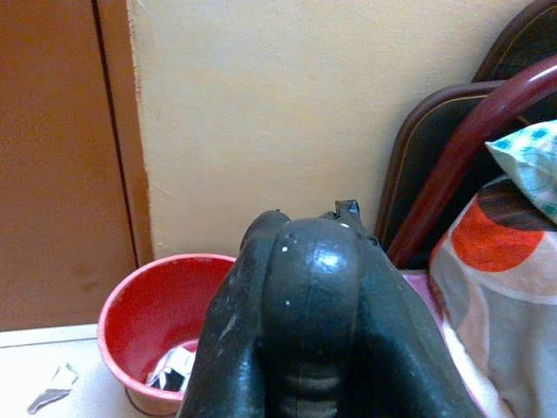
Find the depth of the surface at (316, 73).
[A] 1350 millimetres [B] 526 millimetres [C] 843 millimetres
B
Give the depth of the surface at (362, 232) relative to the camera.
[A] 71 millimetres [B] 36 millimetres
A
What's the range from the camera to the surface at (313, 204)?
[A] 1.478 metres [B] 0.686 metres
B
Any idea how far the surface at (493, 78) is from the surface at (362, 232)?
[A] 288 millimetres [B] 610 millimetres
B
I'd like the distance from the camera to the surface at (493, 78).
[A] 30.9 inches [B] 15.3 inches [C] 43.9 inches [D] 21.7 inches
D
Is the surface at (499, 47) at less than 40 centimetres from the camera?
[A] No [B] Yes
A
